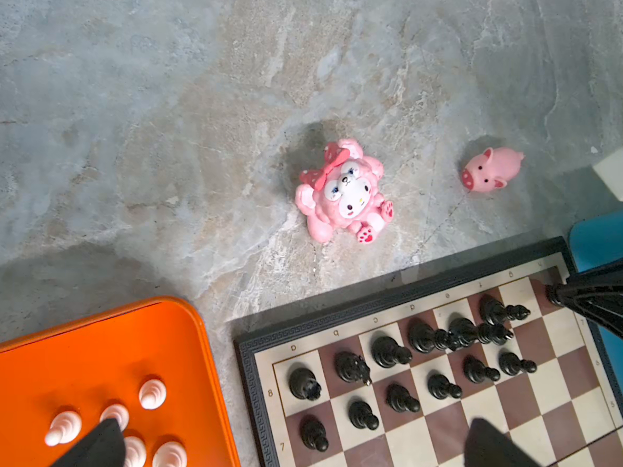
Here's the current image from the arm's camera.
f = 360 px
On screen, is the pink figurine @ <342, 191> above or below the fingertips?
Above
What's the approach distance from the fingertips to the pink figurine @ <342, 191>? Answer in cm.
Approx. 16.2 centimetres
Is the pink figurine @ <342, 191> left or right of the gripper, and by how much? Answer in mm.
Right by 35 millimetres
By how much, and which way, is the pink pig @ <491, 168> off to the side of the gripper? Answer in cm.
Right by 16.4 centimetres
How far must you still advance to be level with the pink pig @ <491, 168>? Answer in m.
Approx. 0.216 metres
